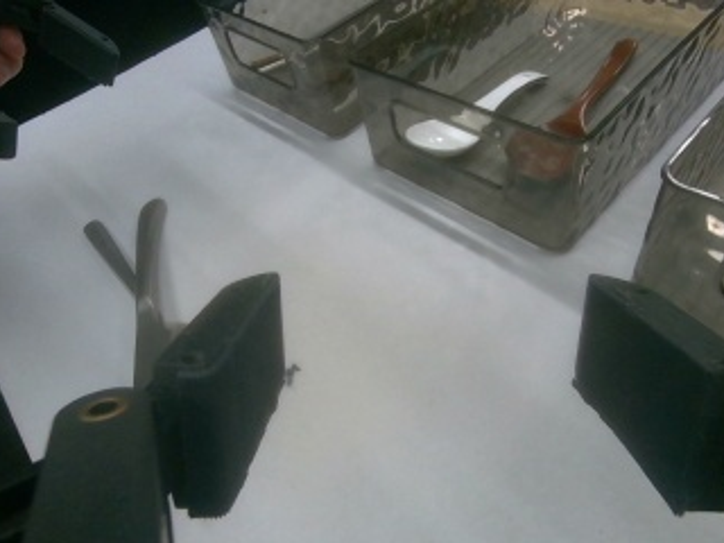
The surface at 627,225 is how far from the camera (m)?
It's roughly 0.267 m from the lens.
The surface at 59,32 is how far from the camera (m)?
It's roughly 0.268 m from the lens.
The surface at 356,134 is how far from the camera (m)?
It's roughly 0.370 m from the lens.
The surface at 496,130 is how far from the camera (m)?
It's roughly 0.231 m from the lens.
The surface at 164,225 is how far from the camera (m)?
It's roughly 0.348 m from the lens.
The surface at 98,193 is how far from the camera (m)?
It's roughly 0.386 m from the lens.
